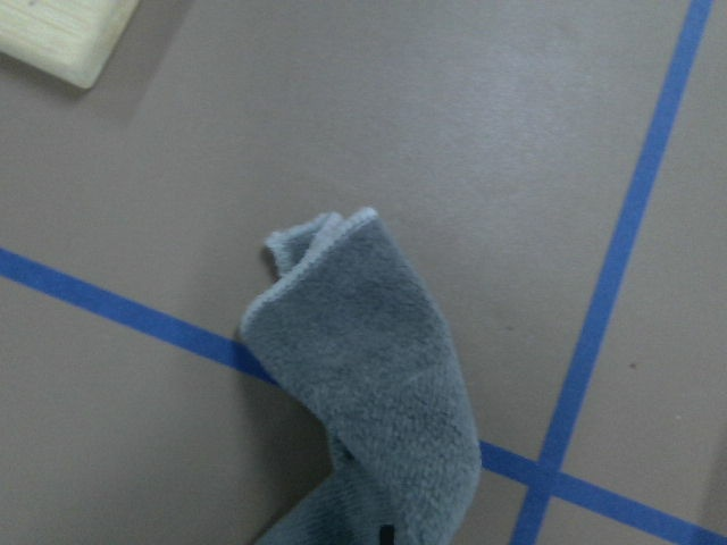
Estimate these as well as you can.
Compute the norm of the vector from the spot at pixel (659, 434) to the spot at pixel (563, 416). Give it in m.
Answer:
0.041
Compute the norm of the vector from the spot at pixel (47, 468) to the spot at pixel (579, 137). Give it in m.
Answer:
0.253
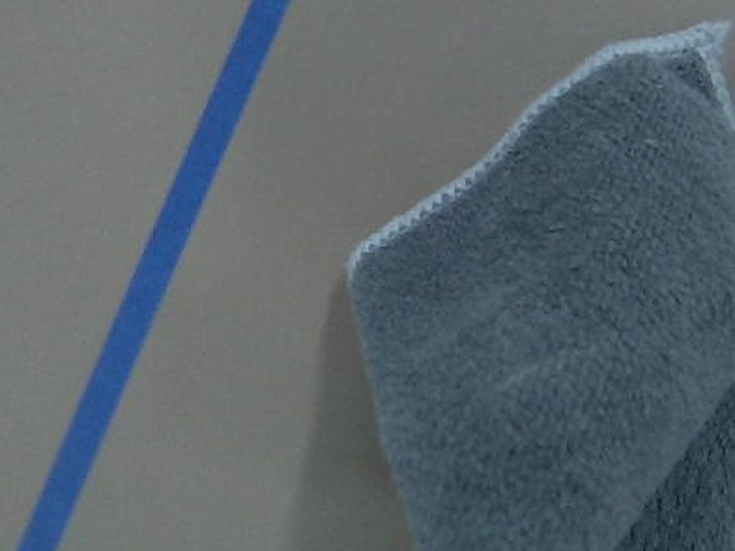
Compute the norm of the vector from the spot at pixel (339, 316) to the spot at pixel (404, 170). Give it in m.
Answer:
0.041
Compute the norm of the vector from the spot at pixel (333, 129) to the spot at pixel (296, 161). Give it in m.
Answer:
0.013
